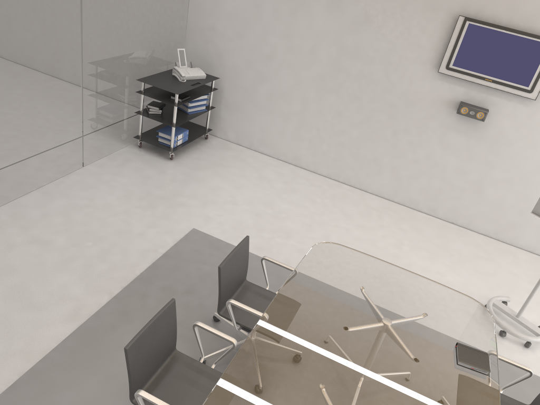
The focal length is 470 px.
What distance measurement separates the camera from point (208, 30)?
5946 mm

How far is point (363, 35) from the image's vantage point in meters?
5.24

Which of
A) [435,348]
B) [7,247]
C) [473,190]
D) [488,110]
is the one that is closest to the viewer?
[435,348]

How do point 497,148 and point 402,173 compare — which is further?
point 402,173

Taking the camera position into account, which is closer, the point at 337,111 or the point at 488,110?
the point at 488,110

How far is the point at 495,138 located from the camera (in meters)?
5.14

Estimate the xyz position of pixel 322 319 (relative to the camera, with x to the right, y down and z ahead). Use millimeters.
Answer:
(318, 700, 2804)

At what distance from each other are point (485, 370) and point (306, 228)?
2563mm

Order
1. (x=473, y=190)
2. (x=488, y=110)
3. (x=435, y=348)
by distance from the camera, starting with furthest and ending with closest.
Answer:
1. (x=473, y=190)
2. (x=488, y=110)
3. (x=435, y=348)

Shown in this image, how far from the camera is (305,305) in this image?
2.88 meters

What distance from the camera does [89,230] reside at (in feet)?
13.9

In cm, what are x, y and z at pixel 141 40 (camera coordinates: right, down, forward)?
(-145, -183, 527)

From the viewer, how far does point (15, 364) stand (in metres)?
2.96

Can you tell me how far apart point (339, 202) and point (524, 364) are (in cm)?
255

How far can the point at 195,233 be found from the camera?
4.51 m

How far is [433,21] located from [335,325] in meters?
3.63

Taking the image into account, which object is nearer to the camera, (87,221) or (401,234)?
(87,221)

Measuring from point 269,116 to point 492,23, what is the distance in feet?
8.93

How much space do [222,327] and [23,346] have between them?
4.42 feet

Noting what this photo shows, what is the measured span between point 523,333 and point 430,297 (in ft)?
5.40

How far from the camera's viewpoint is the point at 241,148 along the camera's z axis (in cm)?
636

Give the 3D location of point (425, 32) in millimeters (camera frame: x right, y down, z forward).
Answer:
(1654, -1806, 4982)

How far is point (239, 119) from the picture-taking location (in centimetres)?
629
